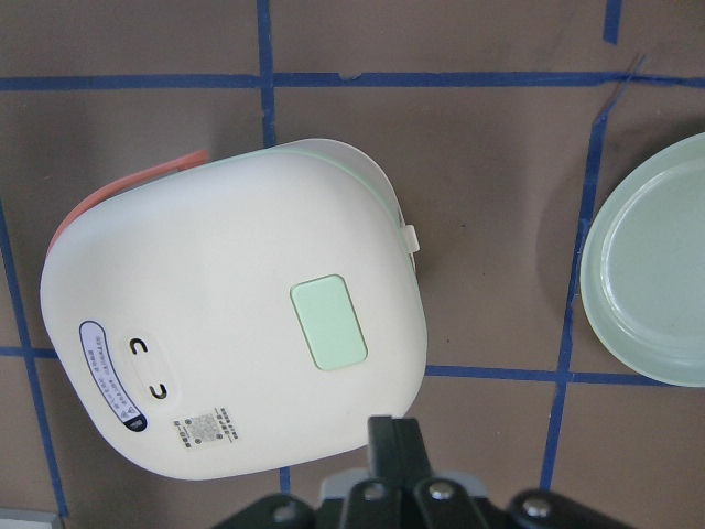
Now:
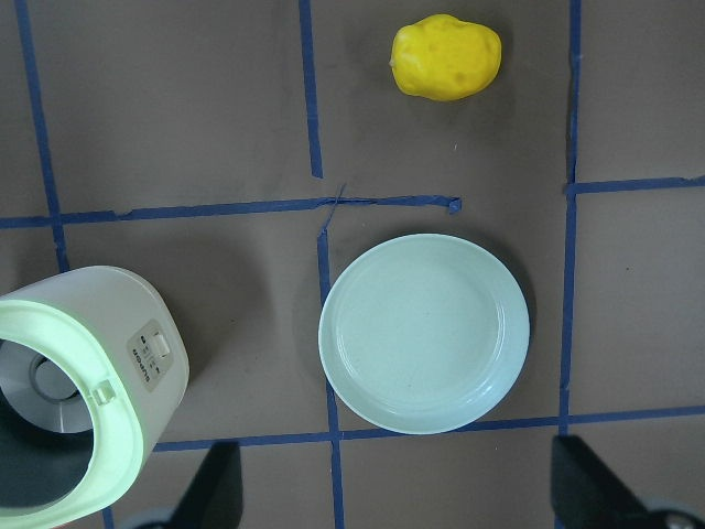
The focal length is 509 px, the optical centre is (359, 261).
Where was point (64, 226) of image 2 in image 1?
[276, 89]
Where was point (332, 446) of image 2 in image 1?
[556, 389]
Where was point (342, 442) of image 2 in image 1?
[569, 385]
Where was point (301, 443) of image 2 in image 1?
[520, 381]
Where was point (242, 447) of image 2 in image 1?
[449, 378]
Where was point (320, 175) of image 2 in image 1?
[613, 40]
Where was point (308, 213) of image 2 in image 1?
[588, 91]
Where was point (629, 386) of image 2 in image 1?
out of view
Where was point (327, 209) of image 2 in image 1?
[614, 88]
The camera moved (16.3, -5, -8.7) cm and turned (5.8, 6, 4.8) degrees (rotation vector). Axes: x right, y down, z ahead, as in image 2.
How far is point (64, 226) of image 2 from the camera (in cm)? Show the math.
Match in image 1: (276, 89)
Lens distortion: small
With the camera's turn undone = (276, 89) rotated by (-5.8, -6, -4.8) degrees = (211, 151)
Parallax in x = 211 − 64 = 147 px
Pixels from centre = 211 − 359 = -148 px
Depth = (focal length × move right − pixels from centre × move ahead) ÷ parallax = (509 × 16.3 − (-148) × (-8.7)) ÷ 147 = (8296.7 − 1287.6) ÷ 147 = 7009.1 ÷ 147 = 47.7 cm
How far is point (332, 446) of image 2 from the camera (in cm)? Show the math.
Match in image 1: (556, 389)
Lens distortion: small
With the camera's turn undone = (556, 389) rotated by (-5.8, -6, -4.8) degrees = (514, 425)
Parallax in x = 514 − 332 = 182 px
Pixels from centre = 514 − 359 = 155 px
Depth = (focal length × move right − pixels from centre × move ahead) ÷ parallax = (509 × 16.3 − 155 × (-8.7)) ÷ 182 = (8296.7 − (-1348.5)) ÷ 182 = 9645.2 ÷ 182 = 53.0 cm
